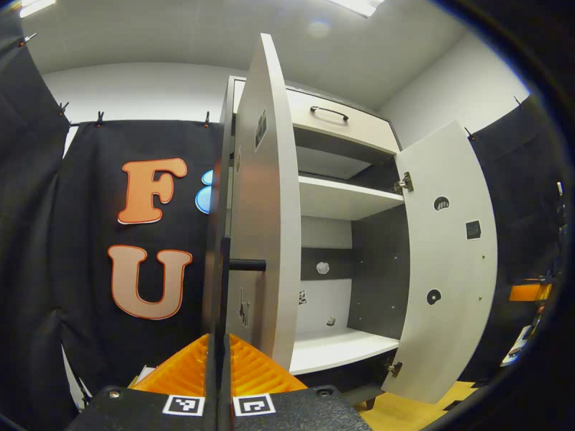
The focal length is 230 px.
In terms of distance to the camera, which is greater: the white shoe cabinet at pixel (345, 201) or point (330, 158)?

point (330, 158)

What distance separates the white shoe cabinet at pixel (345, 201) from the black handle at pixel (328, 113)? Measure in cm. Just the number.

25.4

Next, the distance between point (121, 280) and point (85, 247). Measure in cm. Just the number.

22.9

Please report the distance between the lens and point (85, 247). Measure in cm. Just the number.

63.7

From where this photo was taken, how far away is the black handle at pixel (328, 113)? Measure in cm. Just the number.

53.7

Tell me how far into the scene point (173, 134) sits, measured from the camera. Measure in cm. Just the number.

89.0

Point (403, 296) is how far from point (211, 129)? Measure in cm. Just the number.

108.9

